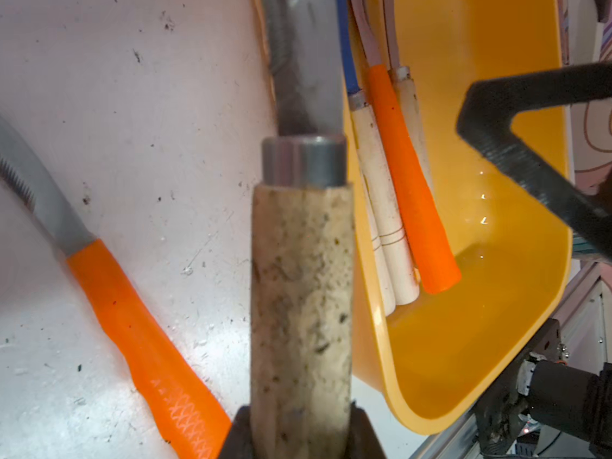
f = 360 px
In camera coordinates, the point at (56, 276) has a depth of 14.7 cm.
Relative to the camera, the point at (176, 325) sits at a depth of 18.0 cm.
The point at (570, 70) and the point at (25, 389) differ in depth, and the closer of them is the point at (570, 70).
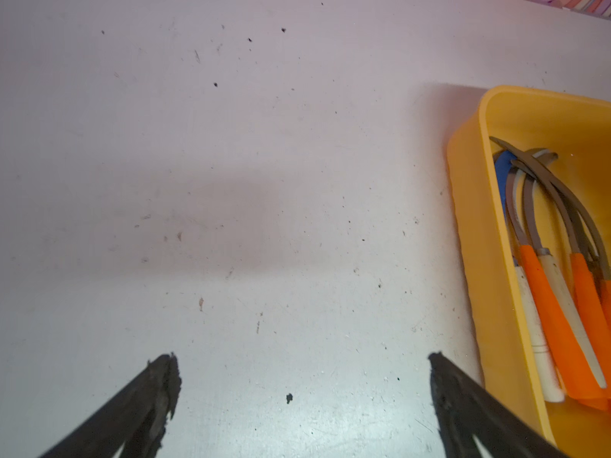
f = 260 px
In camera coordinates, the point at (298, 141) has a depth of 29.3 cm.
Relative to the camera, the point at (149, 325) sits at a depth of 22.0 cm.
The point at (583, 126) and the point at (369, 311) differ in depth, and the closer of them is the point at (369, 311).
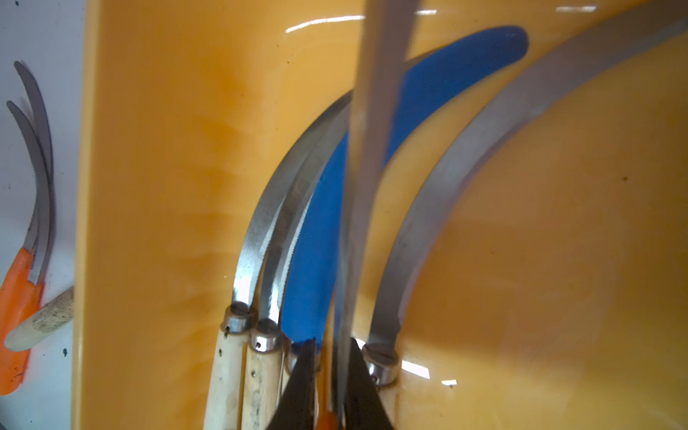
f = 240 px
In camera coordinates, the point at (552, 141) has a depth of 9.4 cm.
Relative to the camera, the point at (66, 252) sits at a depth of 22.8 cm.
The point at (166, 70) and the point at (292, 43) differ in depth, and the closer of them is the point at (166, 70).
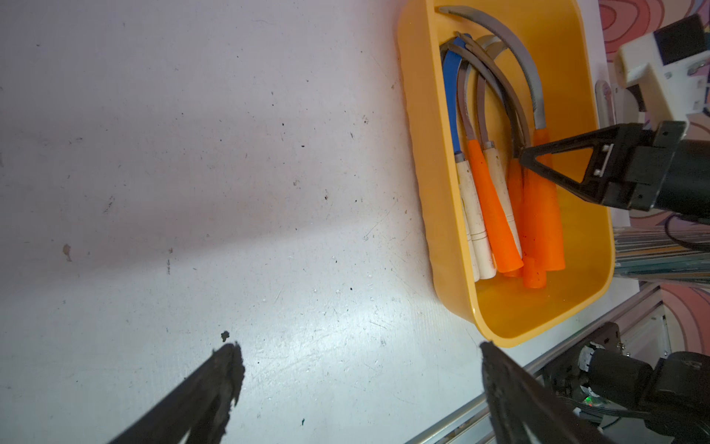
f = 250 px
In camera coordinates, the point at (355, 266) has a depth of 24.2 cm.
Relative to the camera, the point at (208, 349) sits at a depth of 19.0 cm.
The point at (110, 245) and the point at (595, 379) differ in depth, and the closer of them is the point at (110, 245).
